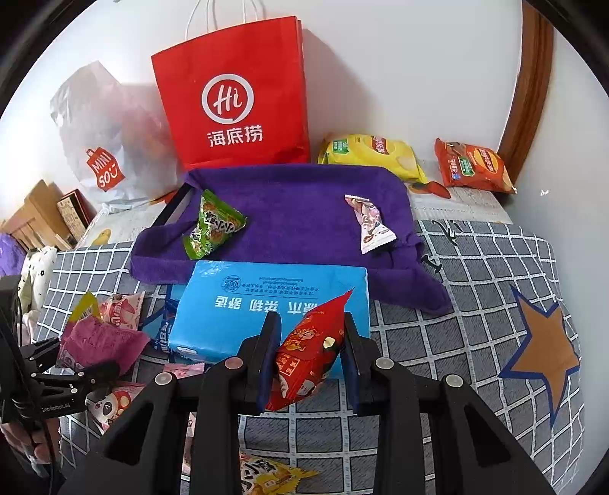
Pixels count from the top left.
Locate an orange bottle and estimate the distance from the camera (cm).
I can't answer that: there isn't an orange bottle in the photo.
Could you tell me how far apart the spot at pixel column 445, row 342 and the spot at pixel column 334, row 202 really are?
As the crow flies, the spot at pixel column 445, row 342 to the spot at pixel column 334, row 202 is 23.0 cm.
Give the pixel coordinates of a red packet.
column 308, row 358
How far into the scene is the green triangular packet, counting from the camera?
The z-distance from the camera to the green triangular packet is 25.2 cm.
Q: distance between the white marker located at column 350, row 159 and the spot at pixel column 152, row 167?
I can't tell, because I don't see any white marker.
